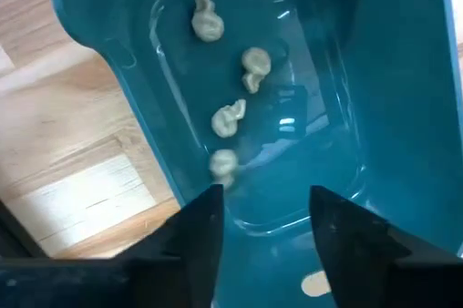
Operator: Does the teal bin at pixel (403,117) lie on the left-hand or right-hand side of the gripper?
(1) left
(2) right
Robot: (2) right
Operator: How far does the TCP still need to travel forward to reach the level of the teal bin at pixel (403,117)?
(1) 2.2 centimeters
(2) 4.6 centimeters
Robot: (1) 2.2 centimeters
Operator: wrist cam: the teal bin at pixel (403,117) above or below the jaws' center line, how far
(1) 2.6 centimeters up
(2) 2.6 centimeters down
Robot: (1) 2.6 centimeters up
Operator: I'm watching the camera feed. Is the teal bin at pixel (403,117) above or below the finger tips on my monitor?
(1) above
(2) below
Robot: (1) above
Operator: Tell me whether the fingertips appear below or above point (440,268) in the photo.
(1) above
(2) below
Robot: (1) above
